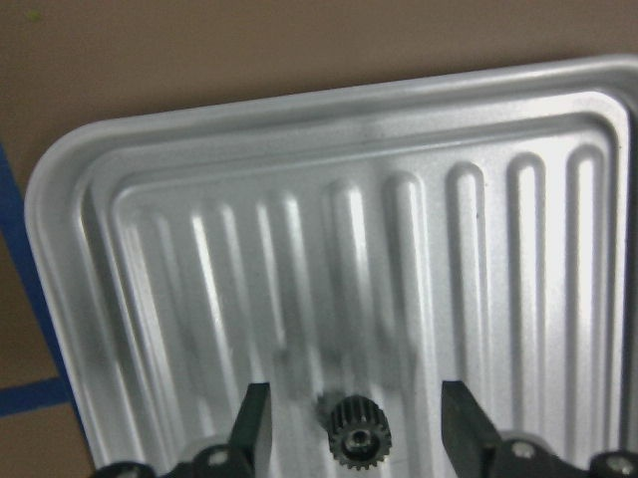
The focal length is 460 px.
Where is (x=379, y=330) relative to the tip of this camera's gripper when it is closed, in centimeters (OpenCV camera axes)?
(0.8, -2.6, 0.1)

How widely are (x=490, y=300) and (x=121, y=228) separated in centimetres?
12.5

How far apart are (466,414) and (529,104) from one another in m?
0.097

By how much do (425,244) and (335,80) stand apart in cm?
6.0

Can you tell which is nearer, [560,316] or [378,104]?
[378,104]

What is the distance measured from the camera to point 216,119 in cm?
13.7

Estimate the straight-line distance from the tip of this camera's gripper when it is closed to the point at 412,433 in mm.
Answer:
29

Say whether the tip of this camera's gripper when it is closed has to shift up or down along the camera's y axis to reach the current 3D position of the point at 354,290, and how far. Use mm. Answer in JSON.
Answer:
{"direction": "up", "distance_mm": 40}

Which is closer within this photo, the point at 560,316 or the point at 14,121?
the point at 14,121

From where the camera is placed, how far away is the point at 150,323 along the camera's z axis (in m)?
0.153

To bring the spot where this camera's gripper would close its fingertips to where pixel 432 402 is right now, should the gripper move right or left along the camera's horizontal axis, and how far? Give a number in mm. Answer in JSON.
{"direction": "right", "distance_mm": 29}

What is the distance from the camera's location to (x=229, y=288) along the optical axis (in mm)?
153

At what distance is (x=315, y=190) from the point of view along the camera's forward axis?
14.8cm

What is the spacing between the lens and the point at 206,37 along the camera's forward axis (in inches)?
5.39

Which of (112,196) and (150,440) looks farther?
(150,440)

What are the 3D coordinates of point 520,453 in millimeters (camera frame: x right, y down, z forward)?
(46, 50, 107)

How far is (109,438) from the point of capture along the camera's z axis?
0.511 ft

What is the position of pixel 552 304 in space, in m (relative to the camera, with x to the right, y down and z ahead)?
(0.082, 0.023, 0.164)

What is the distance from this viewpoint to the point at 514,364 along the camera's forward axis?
0.552 feet

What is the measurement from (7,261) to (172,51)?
0.085m

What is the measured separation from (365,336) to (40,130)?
0.122 meters

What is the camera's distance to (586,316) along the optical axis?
167 mm

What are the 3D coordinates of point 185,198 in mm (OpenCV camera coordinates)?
(-42, -13, 145)

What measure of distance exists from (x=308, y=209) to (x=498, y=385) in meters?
0.096

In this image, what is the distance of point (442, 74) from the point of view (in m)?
0.146
